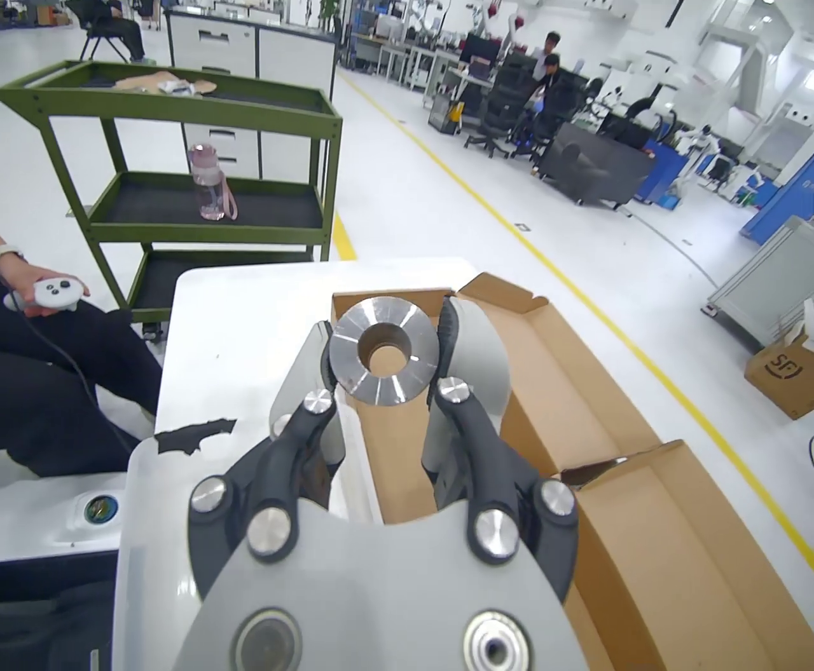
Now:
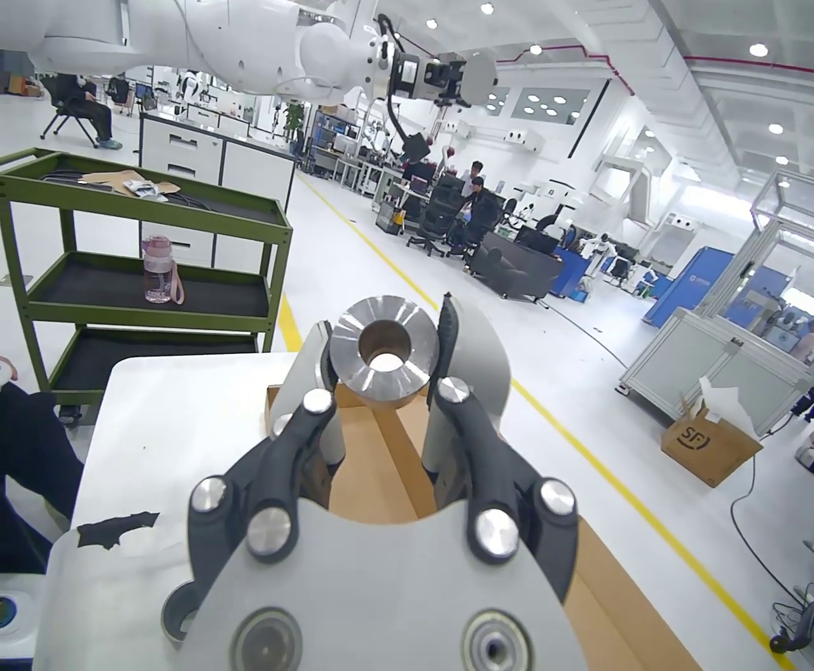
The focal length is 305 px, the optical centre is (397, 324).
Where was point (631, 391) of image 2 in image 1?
[719, 312]
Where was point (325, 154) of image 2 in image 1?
[367, 43]
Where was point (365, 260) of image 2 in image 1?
[418, 166]
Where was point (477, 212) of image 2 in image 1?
[552, 99]
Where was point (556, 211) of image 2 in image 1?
[652, 93]
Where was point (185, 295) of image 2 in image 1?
[238, 210]
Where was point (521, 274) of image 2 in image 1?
[602, 174]
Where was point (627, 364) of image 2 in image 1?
[718, 283]
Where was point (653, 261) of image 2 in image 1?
[760, 162]
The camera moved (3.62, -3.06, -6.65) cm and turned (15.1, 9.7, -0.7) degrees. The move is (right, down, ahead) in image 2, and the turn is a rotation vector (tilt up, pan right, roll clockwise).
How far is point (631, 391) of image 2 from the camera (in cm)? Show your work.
Same point in image 1: (719, 312)
Lens distortion: too large to triangulate
Depth ≈ 252.3 cm
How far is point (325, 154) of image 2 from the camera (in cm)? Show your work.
Same point in image 1: (367, 43)
Lens distortion: too large to triangulate
Depth ≈ 583.6 cm
